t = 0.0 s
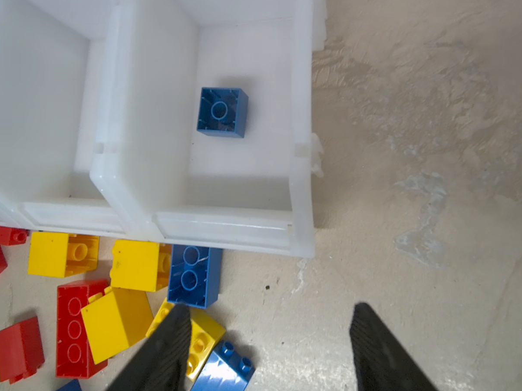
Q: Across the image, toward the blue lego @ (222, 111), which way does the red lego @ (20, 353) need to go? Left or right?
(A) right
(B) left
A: A
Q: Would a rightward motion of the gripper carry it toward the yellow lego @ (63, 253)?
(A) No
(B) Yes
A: A
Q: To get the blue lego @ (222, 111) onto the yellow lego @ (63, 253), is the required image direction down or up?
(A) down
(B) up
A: A
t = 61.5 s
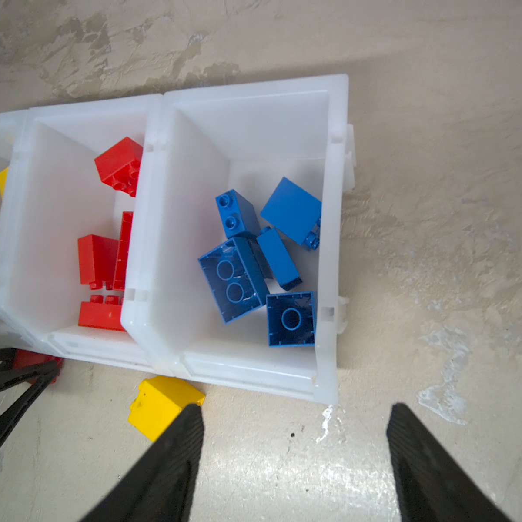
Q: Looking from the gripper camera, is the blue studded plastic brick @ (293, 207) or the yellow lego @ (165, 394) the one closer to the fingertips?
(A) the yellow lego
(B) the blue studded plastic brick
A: B
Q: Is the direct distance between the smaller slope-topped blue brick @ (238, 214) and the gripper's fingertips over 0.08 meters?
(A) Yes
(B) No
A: A
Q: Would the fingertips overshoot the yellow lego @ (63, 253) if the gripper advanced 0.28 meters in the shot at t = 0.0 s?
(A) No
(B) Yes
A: B
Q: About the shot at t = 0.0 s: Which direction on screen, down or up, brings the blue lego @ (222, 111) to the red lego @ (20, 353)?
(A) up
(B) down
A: B
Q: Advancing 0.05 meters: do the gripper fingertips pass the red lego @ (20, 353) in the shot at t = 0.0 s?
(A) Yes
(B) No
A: B
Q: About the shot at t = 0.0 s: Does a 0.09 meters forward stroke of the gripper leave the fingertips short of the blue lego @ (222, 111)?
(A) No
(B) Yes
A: B
